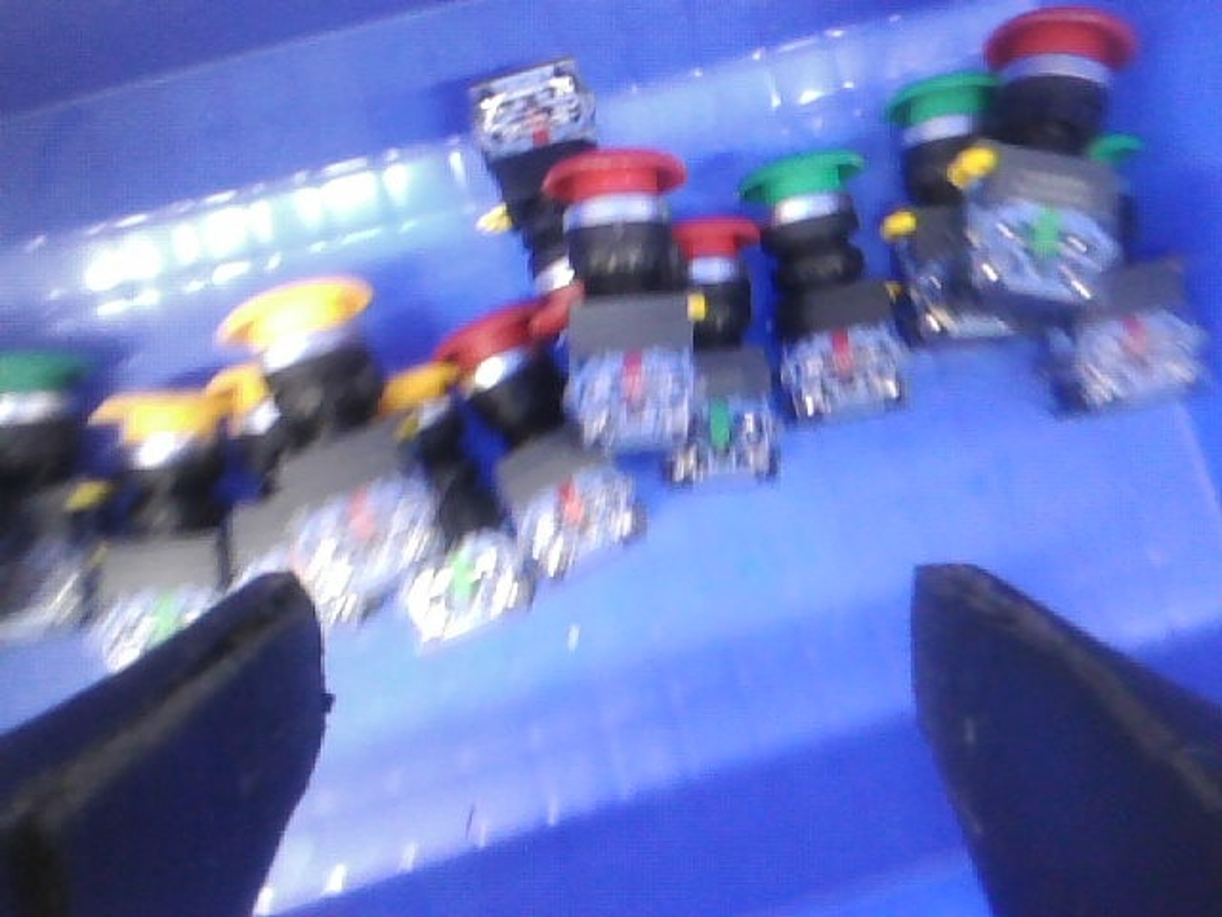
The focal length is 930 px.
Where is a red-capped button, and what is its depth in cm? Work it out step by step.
Pixel: (596, 172)
Edges: (544, 180), (682, 166)
Apparent span = √((682 - 544)² + (180 - 166)²) = 139 px
Actual span ≈ 3.7 cm
Depth = focal length × actual span / apparent span = 930 × 3.7 / 139 = 24.8 cm
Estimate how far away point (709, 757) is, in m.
0.283
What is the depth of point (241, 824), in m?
0.085
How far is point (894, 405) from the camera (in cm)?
27.3
